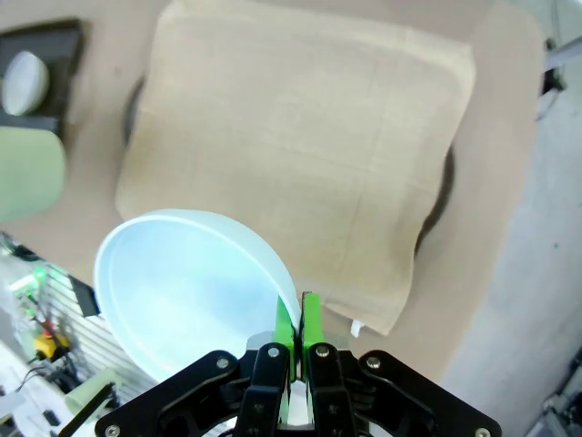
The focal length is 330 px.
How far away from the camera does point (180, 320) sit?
0.558ft

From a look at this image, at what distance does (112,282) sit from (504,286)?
1.503 metres

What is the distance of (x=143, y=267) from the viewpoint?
0.157m

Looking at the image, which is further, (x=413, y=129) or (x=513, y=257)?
(x=513, y=257)

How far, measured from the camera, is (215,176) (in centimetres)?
40.3

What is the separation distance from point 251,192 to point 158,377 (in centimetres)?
26.8

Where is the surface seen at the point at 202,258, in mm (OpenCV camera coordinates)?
(-45, 16, 156)

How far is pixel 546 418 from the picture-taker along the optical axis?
120.6cm

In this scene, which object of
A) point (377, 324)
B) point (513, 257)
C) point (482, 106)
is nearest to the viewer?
point (482, 106)

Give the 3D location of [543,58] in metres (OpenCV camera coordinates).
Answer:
(0.331, -0.222, 0.310)

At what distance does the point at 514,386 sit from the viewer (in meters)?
1.300

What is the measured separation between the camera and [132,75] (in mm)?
410

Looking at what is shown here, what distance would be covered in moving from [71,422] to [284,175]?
0.643m

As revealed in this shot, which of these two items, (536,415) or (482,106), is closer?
(482,106)

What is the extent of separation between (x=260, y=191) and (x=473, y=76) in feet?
0.955

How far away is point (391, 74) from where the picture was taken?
34.2cm

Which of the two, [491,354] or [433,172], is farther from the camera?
[491,354]

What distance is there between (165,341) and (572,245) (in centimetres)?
165.7

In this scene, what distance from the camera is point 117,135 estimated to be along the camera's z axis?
1.409 ft

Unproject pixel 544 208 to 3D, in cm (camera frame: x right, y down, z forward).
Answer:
(107.9, -7.6, 114.7)

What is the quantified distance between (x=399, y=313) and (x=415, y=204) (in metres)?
0.135

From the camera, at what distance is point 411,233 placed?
0.366 metres

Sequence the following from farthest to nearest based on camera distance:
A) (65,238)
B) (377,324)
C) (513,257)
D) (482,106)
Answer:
(513,257)
(65,238)
(377,324)
(482,106)
